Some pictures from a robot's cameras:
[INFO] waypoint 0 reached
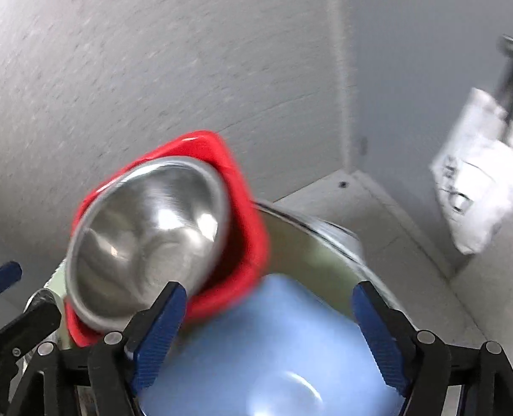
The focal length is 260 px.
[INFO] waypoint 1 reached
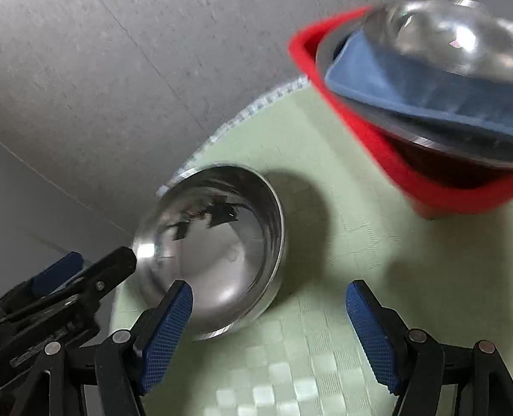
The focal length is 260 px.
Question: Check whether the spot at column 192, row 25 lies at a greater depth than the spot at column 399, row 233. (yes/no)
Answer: yes

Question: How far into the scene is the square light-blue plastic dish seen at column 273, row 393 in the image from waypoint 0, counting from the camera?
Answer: approximately 188 millimetres

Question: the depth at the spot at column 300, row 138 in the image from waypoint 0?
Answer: approximately 1265 millimetres

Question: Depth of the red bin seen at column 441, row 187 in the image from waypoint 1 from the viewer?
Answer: approximately 96 millimetres

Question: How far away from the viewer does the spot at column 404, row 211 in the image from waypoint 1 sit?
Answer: approximately 170 millimetres

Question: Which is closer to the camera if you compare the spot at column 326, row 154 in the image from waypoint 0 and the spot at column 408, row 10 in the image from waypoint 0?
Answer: the spot at column 408, row 10 in the image from waypoint 0

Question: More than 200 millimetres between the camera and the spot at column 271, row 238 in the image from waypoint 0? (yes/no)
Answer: yes

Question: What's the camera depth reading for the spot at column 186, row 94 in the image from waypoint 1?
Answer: approximately 862 millimetres

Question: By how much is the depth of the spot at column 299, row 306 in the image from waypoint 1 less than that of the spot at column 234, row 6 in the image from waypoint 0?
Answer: 564 millimetres

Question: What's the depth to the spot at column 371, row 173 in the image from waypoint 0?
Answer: approximately 1344 millimetres

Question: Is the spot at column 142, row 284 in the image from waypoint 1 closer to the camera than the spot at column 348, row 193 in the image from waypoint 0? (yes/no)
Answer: yes

